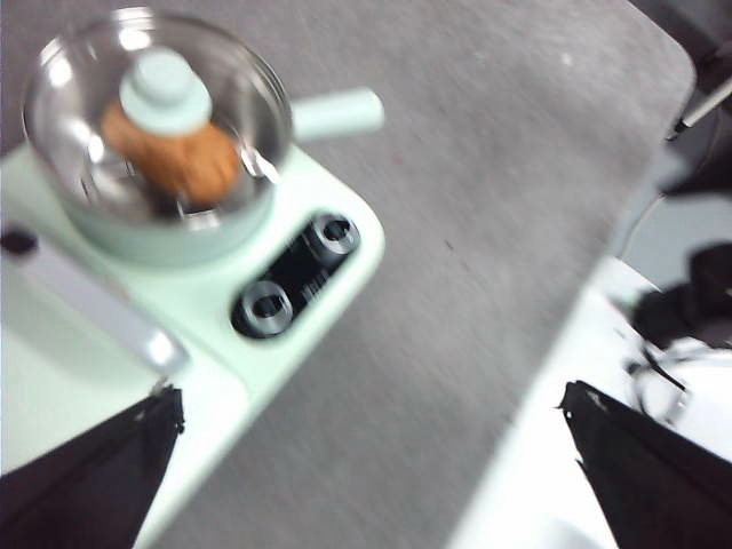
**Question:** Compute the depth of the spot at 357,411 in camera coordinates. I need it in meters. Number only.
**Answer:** 0.452

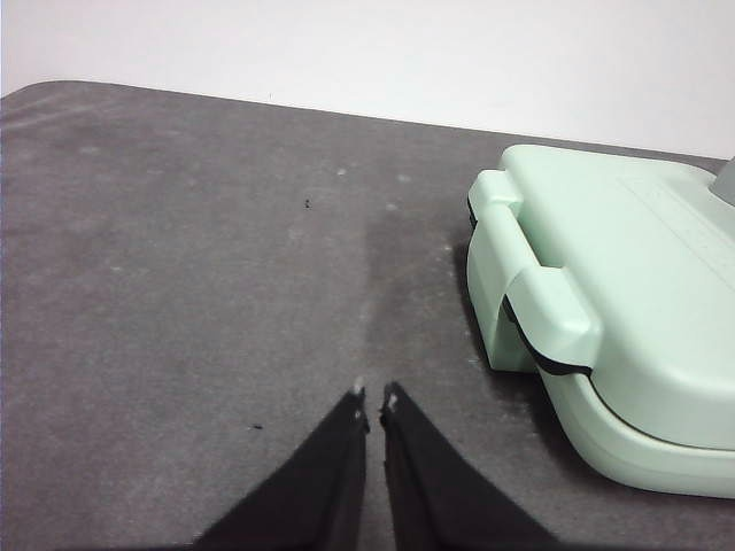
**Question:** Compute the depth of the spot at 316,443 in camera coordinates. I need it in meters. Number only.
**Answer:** 0.092

